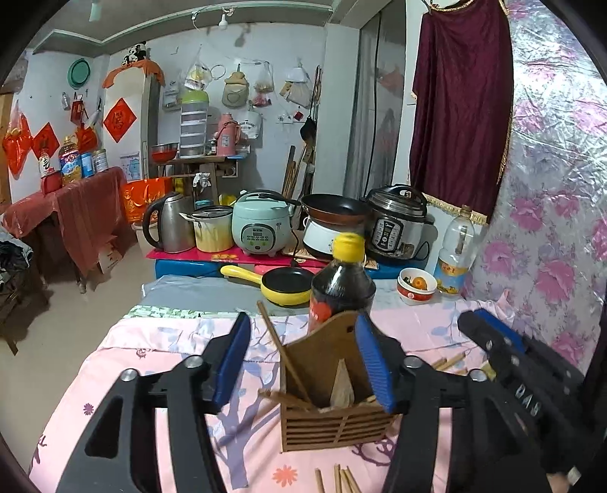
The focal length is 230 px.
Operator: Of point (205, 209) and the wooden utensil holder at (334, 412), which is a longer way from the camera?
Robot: point (205, 209)
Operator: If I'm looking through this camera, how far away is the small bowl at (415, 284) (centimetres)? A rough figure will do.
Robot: 63 centimetres
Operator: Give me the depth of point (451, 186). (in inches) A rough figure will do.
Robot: 29 inches
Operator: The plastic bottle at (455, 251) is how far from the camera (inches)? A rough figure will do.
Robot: 25 inches
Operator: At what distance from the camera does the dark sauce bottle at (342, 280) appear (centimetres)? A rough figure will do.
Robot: 25 centimetres
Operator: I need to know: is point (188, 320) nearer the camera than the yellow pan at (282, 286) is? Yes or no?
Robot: yes
